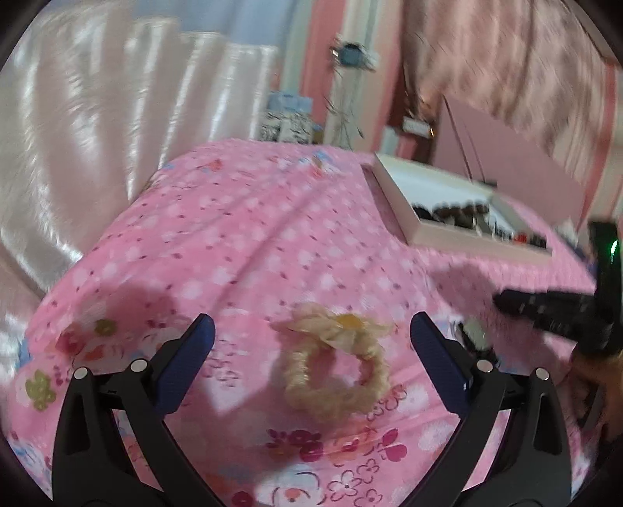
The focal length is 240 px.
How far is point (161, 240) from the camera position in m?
0.193

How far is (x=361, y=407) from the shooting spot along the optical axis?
0.106 metres

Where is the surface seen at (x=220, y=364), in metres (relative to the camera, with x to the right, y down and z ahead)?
(-0.048, 0.062, 0.112)

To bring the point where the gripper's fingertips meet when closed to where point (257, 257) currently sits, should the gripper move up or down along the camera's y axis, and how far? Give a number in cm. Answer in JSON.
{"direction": "up", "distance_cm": 2.8}

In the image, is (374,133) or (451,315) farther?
(374,133)

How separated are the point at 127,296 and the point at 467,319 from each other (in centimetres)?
27.1

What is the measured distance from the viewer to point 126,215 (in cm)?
22.2

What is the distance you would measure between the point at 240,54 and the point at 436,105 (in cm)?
96.8

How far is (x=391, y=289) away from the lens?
0.200 metres

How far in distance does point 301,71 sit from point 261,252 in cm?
105.9

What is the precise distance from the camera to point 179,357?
7.1 centimetres

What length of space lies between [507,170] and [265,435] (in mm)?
1597

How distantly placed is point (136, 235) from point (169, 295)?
0.296ft

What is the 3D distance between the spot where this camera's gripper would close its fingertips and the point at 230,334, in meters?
0.048

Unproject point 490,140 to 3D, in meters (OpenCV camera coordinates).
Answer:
(0.974, -0.590, 0.937)

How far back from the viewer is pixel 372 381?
0.127 metres

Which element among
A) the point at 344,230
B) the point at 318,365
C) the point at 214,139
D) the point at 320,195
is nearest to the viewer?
the point at 318,365

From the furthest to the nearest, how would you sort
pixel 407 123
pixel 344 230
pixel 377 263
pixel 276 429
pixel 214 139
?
pixel 407 123, pixel 214 139, pixel 344 230, pixel 377 263, pixel 276 429

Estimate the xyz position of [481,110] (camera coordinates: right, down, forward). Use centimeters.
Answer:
(93.1, -75.5, 89.6)

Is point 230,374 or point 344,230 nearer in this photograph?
point 230,374

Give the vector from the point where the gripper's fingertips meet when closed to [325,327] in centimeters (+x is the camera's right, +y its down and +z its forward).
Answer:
(0.9, 0.9, 0.0)

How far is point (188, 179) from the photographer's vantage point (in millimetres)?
291

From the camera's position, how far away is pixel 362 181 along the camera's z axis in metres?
0.377

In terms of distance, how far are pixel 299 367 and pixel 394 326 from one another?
0.085 metres

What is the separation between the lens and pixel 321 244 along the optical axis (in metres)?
0.232

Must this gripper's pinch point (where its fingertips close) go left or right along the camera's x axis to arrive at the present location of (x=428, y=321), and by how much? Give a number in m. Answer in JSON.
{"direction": "right", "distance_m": 0.052}

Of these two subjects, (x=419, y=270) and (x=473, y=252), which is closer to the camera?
(x=419, y=270)
